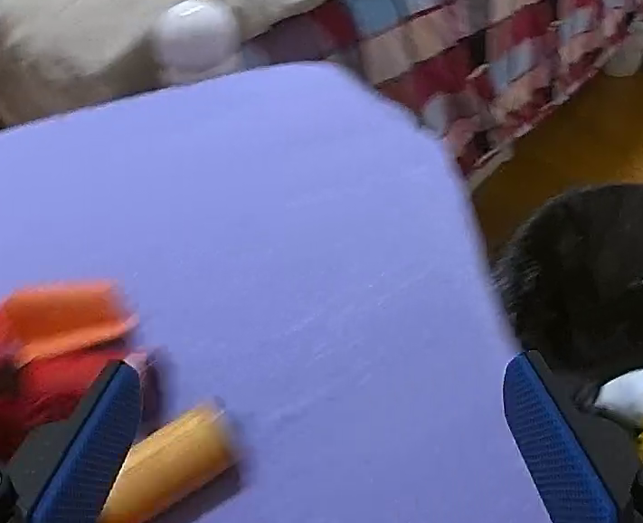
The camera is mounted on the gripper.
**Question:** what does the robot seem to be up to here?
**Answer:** moving over objects on a table

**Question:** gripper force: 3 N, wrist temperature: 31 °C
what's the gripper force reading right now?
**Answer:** the gripper force is 3 N.

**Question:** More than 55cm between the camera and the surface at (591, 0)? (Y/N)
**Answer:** Y

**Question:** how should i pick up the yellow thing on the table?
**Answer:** grip it gently across its narrow sides so it doesn't roll away.

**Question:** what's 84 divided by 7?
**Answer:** 84 divided by 7 is 12.

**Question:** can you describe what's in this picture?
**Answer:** a gripper with blue pads is over a purple table holding a yellow cylinder-like object and some red and orange things, with a patchwork cloth and a black bin-like container in the background.

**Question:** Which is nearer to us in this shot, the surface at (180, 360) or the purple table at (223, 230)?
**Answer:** the surface at (180, 360)

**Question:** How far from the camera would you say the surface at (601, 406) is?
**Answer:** about 38.7cm

